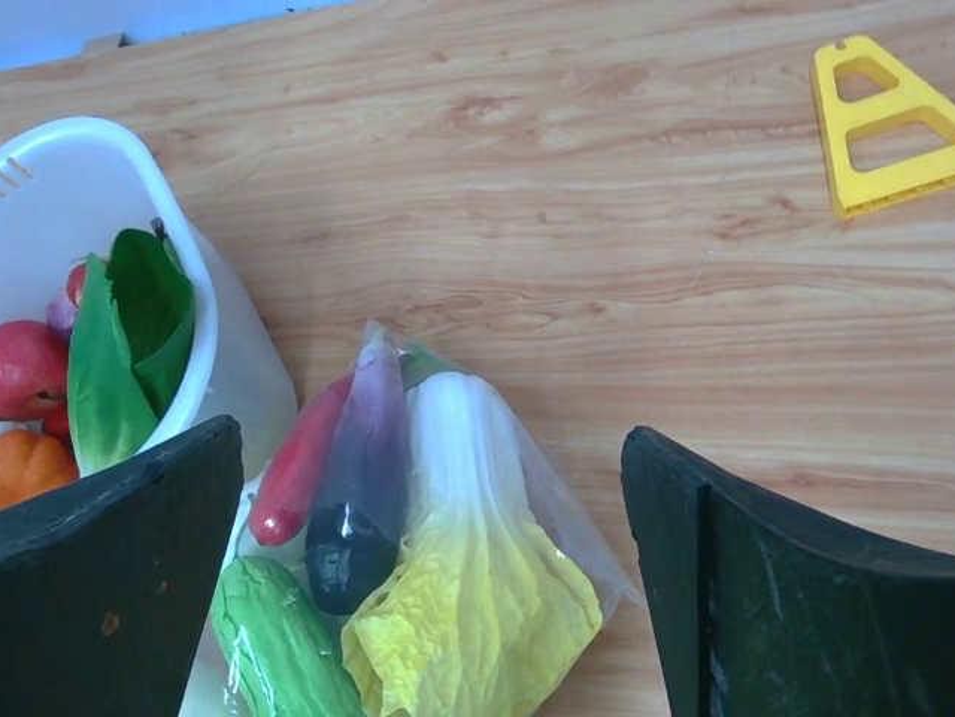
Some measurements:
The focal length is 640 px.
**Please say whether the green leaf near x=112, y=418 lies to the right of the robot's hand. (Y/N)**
N

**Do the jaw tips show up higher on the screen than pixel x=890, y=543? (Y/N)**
Y.

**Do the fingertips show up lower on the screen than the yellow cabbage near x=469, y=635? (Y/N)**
N.

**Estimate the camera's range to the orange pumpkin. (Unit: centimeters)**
Estimated at 43.2 centimetres.

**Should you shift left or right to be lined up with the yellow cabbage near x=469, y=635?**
The answer is right.

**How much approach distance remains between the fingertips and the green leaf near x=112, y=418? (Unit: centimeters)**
Approximately 10.7 centimetres.

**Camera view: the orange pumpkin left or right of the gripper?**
From what I can see, left.

